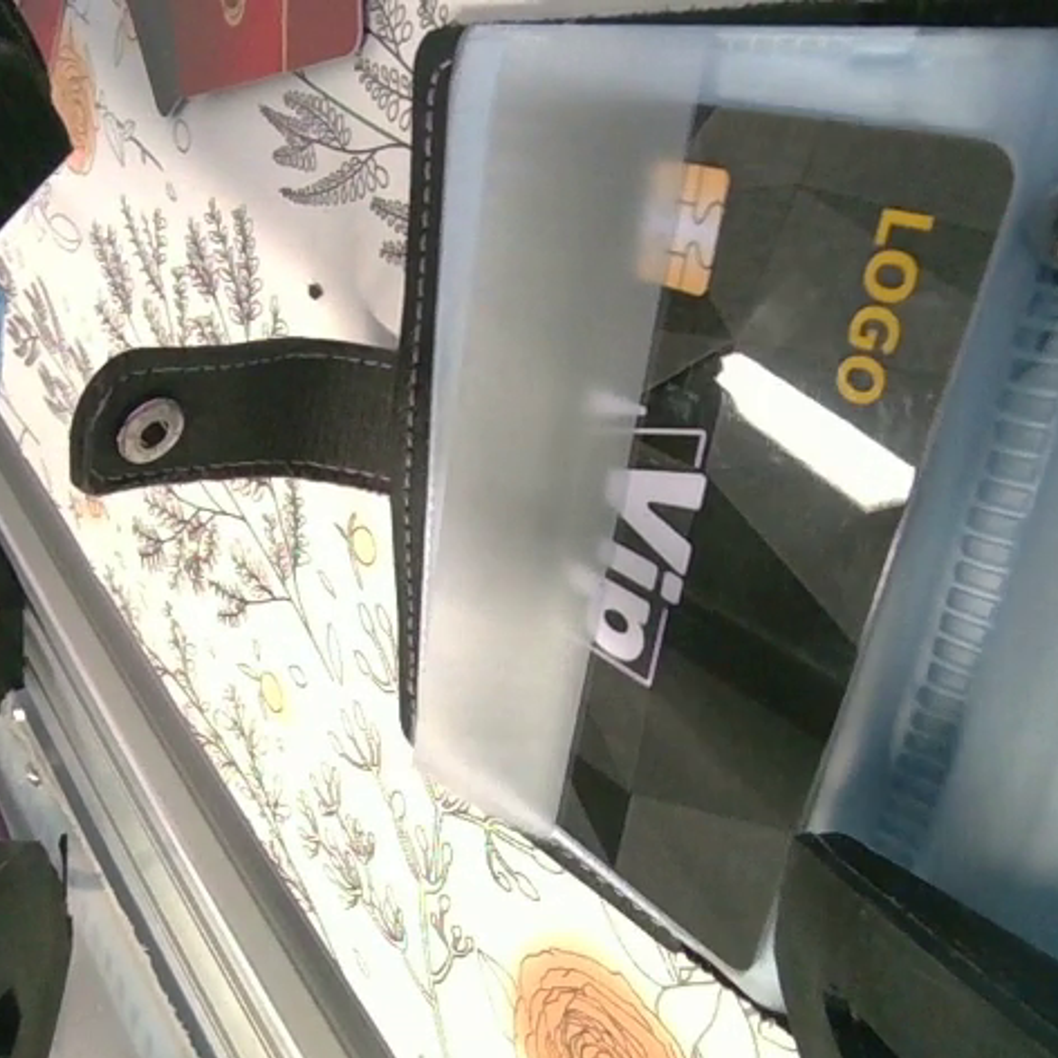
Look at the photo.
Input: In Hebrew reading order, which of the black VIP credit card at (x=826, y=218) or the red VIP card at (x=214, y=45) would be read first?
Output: the black VIP credit card
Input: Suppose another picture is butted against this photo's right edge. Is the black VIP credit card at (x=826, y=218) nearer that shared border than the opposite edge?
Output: yes
